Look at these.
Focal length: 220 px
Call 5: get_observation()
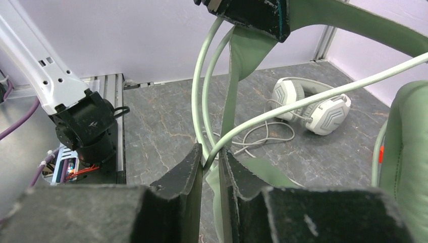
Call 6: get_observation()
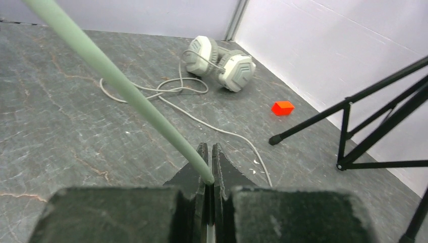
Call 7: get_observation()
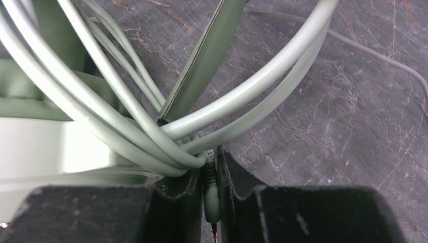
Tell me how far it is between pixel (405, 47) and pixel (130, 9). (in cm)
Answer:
27.9 centimeters
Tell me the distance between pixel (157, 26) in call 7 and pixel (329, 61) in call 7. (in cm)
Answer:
16.4 centimeters
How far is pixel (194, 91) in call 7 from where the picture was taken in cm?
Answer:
10.3 centimeters
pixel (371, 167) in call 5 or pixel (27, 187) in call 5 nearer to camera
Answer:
pixel (27, 187) in call 5
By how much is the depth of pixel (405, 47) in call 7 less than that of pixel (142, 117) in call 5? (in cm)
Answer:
31.0 centimeters
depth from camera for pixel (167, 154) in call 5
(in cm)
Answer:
46.2 centimeters
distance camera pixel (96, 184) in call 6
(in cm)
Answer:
27.3 centimeters
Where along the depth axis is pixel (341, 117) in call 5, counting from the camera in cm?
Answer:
46.7 centimeters
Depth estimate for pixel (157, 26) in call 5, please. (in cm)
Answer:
60.9 centimeters
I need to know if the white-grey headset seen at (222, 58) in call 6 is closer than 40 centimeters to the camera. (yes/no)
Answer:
no
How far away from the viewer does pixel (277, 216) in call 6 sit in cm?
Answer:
3.1 centimeters
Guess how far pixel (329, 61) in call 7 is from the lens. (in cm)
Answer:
20.8 centimeters
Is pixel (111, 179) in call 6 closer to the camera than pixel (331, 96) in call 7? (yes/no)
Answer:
no
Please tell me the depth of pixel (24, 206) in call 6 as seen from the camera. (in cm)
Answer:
23.1 centimeters
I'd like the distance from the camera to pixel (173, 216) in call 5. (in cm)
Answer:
4.9 centimeters
